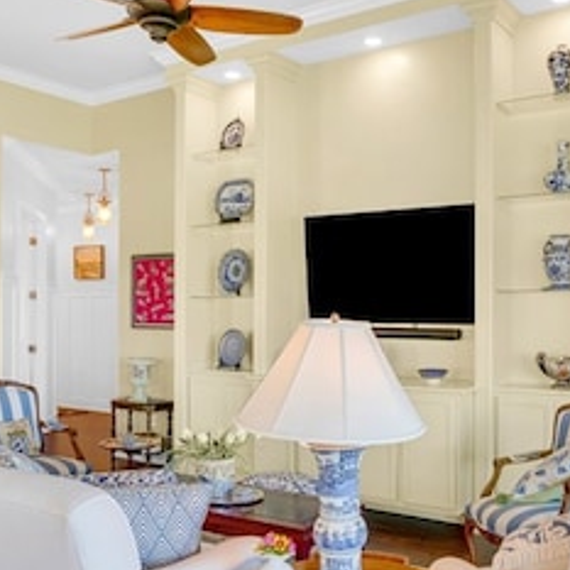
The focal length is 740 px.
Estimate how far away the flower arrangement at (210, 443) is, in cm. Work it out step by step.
Opposite edges: (173, 447), (248, 443)
Real span ~ 37.2 cm
Span in pixels = sqrt((248 - 173)**2 + (447 - 443)**2) = 75 px
Distance from the camera = focal length * real span / span in pixels = 740 * 37.2 / 75 = 367.0 cm
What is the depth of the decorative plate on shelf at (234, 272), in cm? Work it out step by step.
Opposite edges: (234, 248), (234, 296)
Real span ~ 36.9 cm
Span in pixels = 296 - 248 = 48 px
Distance from the camera = focal length * real span / span in pixels = 740 * 36.9 / 48 = 568.9 cm
